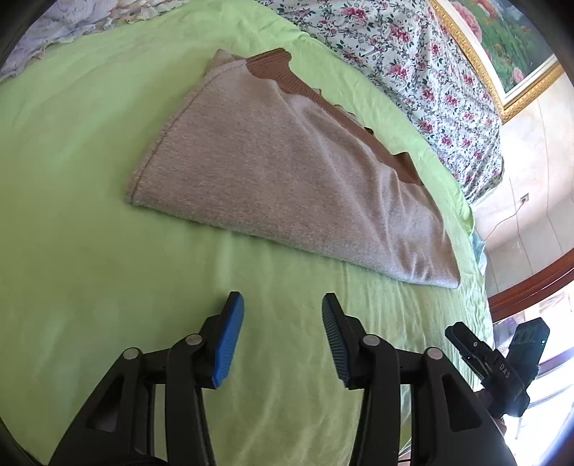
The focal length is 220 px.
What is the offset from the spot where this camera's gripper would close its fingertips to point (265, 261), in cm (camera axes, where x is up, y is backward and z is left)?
(2.1, -1.4, 1.1)

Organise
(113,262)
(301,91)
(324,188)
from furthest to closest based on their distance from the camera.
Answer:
1. (301,91)
2. (324,188)
3. (113,262)

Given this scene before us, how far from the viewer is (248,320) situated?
4.84 inches

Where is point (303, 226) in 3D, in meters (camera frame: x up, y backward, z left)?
(0.010, -0.159, -0.015)

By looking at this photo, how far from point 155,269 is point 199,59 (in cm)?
27.3

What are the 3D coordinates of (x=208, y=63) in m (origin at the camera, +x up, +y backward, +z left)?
(0.229, -0.207, 0.096)

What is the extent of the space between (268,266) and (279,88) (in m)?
0.227

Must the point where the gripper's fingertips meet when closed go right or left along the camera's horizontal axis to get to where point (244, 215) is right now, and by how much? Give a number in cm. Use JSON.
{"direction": "left", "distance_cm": 2.4}

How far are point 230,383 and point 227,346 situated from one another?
40 mm

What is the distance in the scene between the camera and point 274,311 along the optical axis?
13.4 cm

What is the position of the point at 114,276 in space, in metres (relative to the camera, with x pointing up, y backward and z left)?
(-0.019, -0.087, 0.085)

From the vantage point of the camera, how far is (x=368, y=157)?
9.24 inches

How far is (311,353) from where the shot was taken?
137 mm

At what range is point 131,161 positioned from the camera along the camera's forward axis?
11.5 centimetres

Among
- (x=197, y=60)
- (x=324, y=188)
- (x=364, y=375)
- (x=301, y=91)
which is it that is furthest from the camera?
(x=301, y=91)

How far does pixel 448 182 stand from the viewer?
59.4 centimetres

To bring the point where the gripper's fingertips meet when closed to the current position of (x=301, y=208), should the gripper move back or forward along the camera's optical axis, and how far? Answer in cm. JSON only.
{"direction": "forward", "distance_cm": 3.0}

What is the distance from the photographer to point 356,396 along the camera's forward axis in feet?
0.464

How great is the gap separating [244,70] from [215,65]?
1.39 inches

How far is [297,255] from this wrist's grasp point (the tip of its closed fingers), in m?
0.041

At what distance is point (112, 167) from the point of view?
10.6 centimetres

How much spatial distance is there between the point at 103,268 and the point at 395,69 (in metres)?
0.589

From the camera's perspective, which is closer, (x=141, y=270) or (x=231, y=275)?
(x=141, y=270)

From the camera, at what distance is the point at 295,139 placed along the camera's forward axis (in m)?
0.176

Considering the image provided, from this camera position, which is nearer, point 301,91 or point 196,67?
point 196,67

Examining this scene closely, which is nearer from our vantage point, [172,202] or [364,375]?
[364,375]

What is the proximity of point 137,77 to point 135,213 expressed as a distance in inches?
6.39
